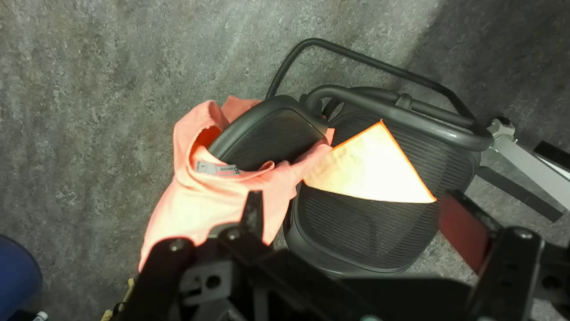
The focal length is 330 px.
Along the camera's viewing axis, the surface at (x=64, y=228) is 184.4 cm out.
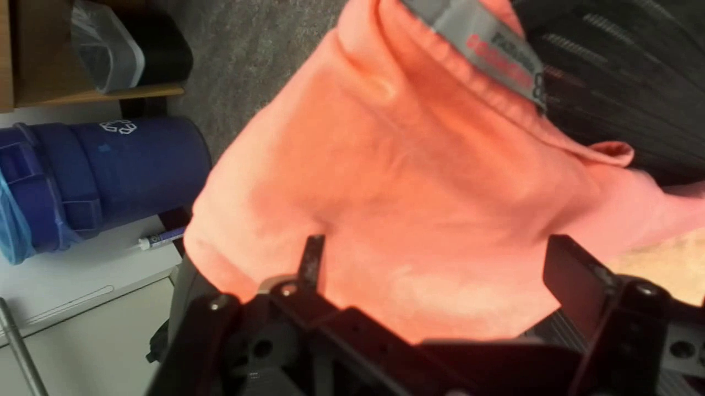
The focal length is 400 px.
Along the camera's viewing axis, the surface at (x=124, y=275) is 234.8 cm out.
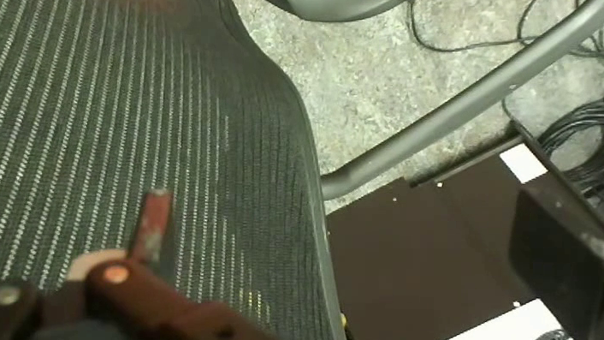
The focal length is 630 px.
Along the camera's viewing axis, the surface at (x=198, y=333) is 9.2 cm out.
